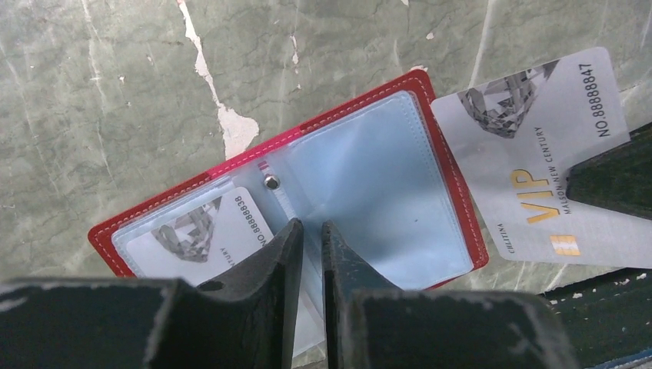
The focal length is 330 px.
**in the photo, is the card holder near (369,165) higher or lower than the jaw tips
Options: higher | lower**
higher

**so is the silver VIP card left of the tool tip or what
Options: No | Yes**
No

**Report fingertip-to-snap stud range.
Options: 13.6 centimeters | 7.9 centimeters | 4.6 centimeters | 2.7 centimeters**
2.7 centimeters

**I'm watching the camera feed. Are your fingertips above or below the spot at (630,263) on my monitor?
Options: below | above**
above

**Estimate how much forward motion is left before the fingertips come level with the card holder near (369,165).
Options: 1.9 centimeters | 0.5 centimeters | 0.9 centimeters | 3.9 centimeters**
1.9 centimeters

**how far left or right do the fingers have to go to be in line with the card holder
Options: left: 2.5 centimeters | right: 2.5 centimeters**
right: 2.5 centimeters

